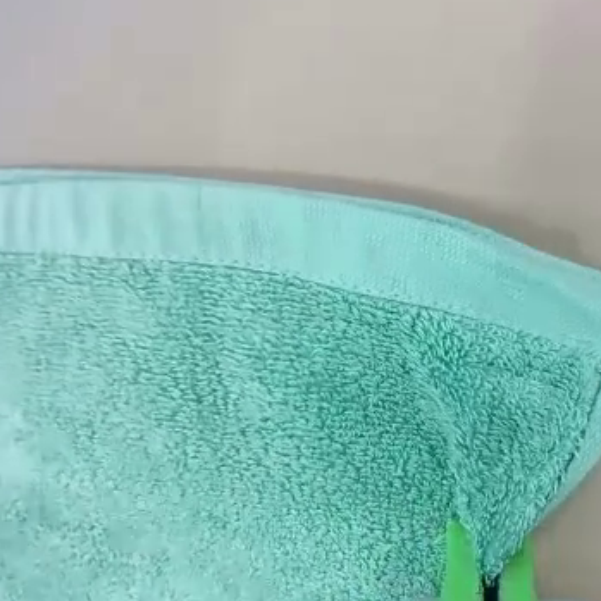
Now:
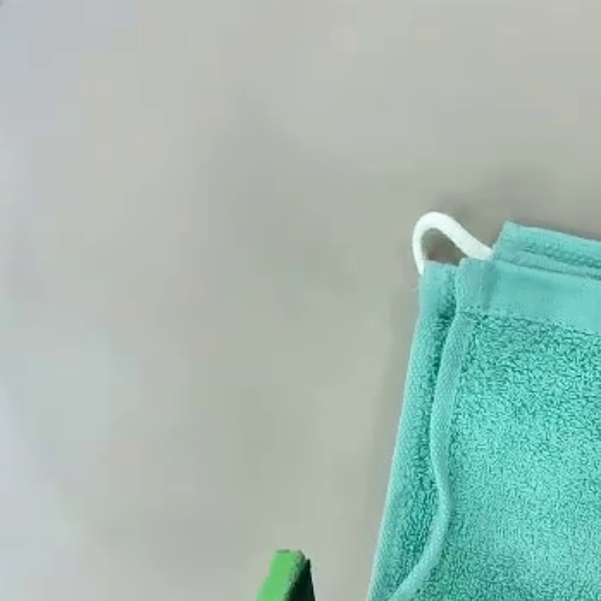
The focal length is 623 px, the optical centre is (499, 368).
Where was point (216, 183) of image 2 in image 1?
out of view
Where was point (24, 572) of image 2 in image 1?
out of view
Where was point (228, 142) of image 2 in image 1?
out of view
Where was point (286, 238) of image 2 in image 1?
out of view
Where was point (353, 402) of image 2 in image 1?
out of view
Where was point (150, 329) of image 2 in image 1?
out of view
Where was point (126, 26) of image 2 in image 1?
out of view
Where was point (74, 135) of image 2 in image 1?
out of view
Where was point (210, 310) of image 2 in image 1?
out of view
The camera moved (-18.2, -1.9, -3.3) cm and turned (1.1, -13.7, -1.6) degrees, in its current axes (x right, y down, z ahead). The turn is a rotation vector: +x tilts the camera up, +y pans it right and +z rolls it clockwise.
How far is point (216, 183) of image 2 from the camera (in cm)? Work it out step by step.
In image 1: out of view, so can't triangulate
Estimated depth: about 22.0 cm
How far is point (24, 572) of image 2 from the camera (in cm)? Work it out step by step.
In image 1: out of view, so can't triangulate
Estimated depth: about 32.6 cm
